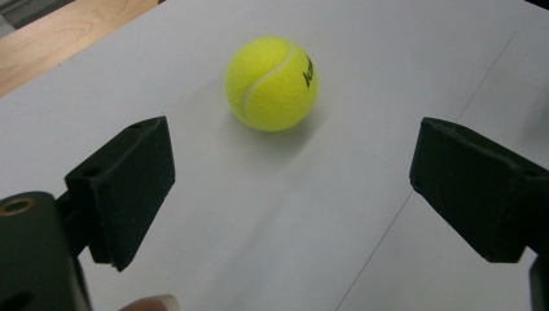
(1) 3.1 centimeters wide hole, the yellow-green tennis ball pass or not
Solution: no
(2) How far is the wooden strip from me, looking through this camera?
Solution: about 28.8 centimeters
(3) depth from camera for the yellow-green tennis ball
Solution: about 17.4 centimeters
